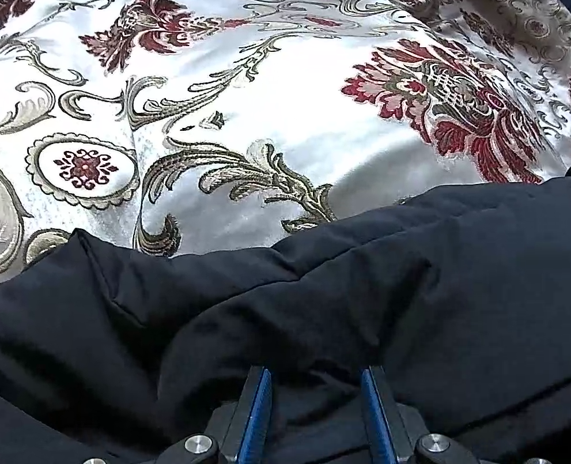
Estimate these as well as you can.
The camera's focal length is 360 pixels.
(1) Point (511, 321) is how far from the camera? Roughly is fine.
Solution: 8 centimetres
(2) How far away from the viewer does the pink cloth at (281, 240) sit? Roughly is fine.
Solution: no pink cloth in this image
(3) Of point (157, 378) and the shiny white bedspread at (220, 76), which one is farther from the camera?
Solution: the shiny white bedspread at (220, 76)
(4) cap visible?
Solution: no
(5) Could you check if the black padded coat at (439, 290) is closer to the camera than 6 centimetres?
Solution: no
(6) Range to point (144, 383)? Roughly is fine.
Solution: 11 centimetres
